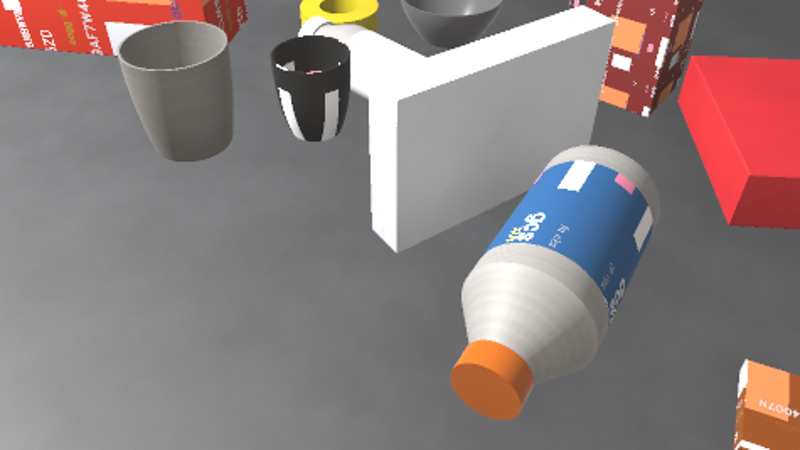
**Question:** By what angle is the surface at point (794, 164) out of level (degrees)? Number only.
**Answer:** 0

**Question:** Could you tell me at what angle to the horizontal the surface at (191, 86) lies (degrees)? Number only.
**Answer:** 88

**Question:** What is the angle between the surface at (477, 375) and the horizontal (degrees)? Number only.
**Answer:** 89

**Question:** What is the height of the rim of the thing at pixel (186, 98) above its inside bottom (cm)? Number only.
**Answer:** 6.2

